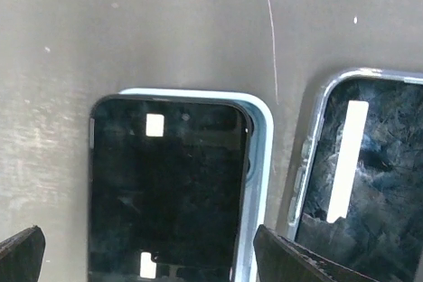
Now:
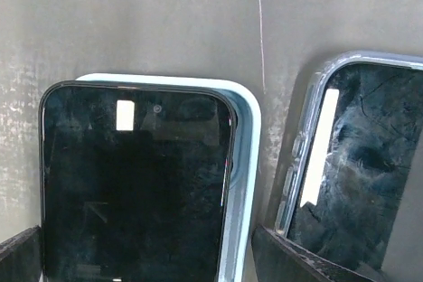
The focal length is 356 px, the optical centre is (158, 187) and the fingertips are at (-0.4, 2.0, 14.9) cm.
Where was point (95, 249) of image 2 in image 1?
[131, 234]
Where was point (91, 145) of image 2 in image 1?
[130, 147]
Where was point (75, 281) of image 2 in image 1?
[114, 262]
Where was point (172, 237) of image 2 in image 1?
[197, 225]
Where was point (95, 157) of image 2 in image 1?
[133, 157]
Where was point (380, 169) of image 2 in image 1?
[379, 169]
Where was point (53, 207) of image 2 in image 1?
[98, 198]
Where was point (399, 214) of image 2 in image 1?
[399, 209]
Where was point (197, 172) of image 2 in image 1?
[219, 170]
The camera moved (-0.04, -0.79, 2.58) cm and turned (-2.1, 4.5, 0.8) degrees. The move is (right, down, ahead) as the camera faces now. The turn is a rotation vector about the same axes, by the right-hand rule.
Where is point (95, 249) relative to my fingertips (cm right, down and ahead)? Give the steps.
In image 1: (131, 234)
Lens distortion: small
With the camera's turn undone = (131, 234) rotated by (2.1, -4.5, -0.8) degrees = (103, 222)
Shift in y = 222 − 249 = -27 px
Pixels from centre = 222 − 187 = 35 px
Depth = (focal length × move down − pixels from centre × move ahead) ÷ shift = (356 × (-0.79) − 35 × 2.58) ÷ (-27) = (-281.24 − 90.3) ÷ (-27) = -371.54 ÷ (-27) = 13.8 cm
Right of the camera = (x − centre x) × depth ÷ focal length = (95 − 158) × 13.8 ÷ 356 = -2.4 cm
Down from the camera = (y − centre y) × depth ÷ focal length = (249 − 187) × 13.8 ÷ 356 = 2.4 cm
From the fingertips = (right, down, depth) − fingertips = (-2.4, 2.4, 13.8) − (-0.4, 2.0, 14.9) = (-2.0, 0.4, -1.1) cm
Would the fingertips close on that exact spot? maybe
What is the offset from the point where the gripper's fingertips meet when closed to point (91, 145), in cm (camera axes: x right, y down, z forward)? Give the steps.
In image 1: (130, 147)
Lens distortion: small, but there's too little parallax to triangulate reliably
Depth by eye ≈ 13.0 cm
Right of the camera = (x − centre x) × depth ÷ focal length = (91 − 158) × 13.0 ÷ 356 = -2.4 cm
Down from the camera = (y − centre y) × depth ÷ focal length = (145 − 187) × 13.0 ÷ 356 = -1.5 cm
From the fingertips = (right, down, depth) − fingertips = (-2.4, -1.5, 13.0) − (-0.4, 2.0, 14.9) = (-2.0, -3.5, -1.9) cm
Would the fingertips close on that exact spot? no
